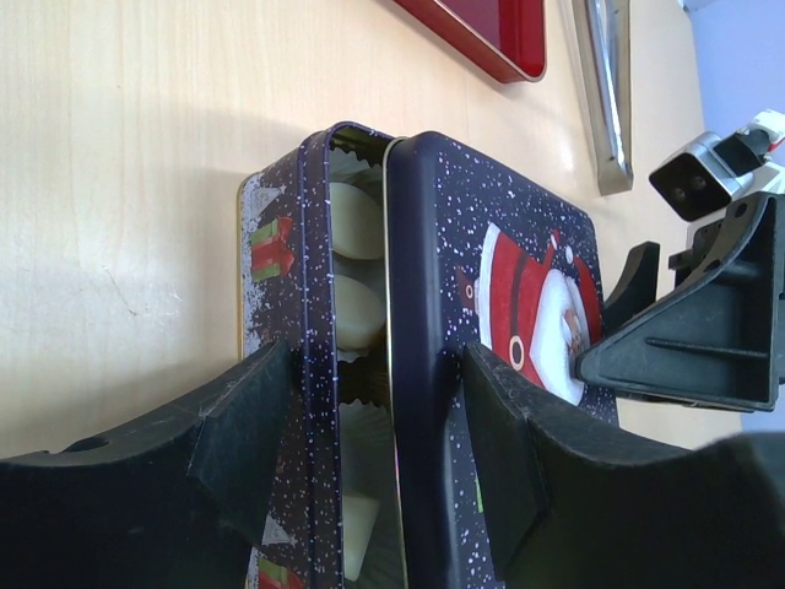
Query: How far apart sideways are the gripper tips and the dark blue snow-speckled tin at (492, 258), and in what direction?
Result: Approximately 4.0 centimetres right.
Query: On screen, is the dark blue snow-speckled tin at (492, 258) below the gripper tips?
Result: No.
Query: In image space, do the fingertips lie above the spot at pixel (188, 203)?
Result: No.
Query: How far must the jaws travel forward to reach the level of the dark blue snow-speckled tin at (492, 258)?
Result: Estimated 3.7 centimetres.
